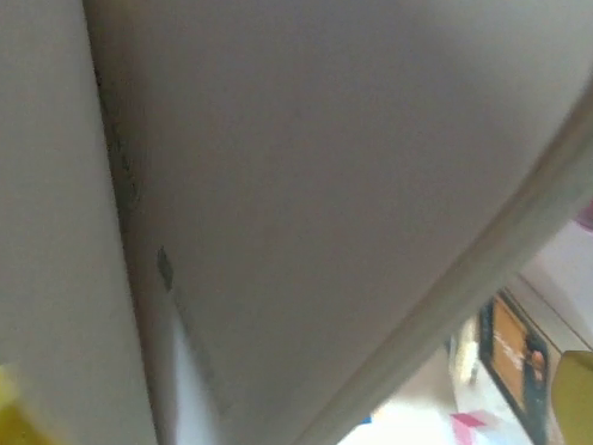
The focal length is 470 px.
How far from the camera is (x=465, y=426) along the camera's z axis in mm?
617

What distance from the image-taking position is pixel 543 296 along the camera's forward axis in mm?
397

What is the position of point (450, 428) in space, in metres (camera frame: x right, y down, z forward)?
(0.250, 0.335, 0.760)

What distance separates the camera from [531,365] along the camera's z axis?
40.2 cm

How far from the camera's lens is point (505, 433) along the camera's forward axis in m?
0.520

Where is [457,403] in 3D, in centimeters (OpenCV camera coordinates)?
(24.6, 27.7, 71.3)

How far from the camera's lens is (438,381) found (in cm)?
76.5

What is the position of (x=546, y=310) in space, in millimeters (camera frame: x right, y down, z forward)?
(210, 74, 384)

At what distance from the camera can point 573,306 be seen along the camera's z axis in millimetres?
353

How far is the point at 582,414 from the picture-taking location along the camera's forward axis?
0.083 metres

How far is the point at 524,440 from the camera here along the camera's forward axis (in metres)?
0.468

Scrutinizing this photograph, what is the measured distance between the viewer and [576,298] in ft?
1.135
